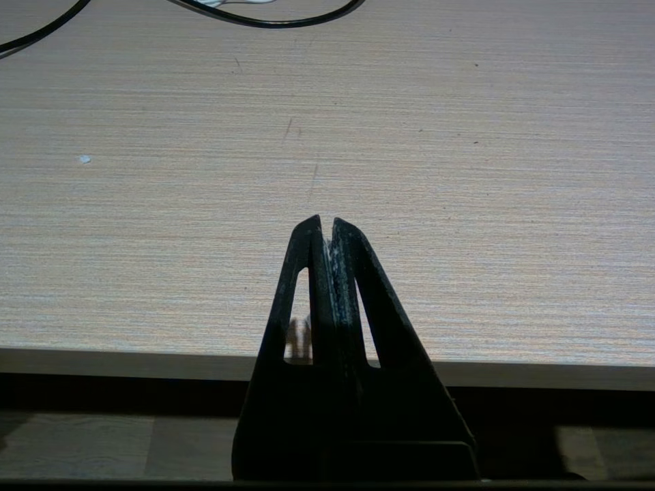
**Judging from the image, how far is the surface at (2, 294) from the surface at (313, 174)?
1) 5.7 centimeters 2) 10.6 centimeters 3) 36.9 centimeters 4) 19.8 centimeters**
4

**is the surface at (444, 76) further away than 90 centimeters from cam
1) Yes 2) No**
2

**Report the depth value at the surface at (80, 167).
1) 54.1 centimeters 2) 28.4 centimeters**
2

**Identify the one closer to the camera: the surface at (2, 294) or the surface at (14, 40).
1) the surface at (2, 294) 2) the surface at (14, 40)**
1

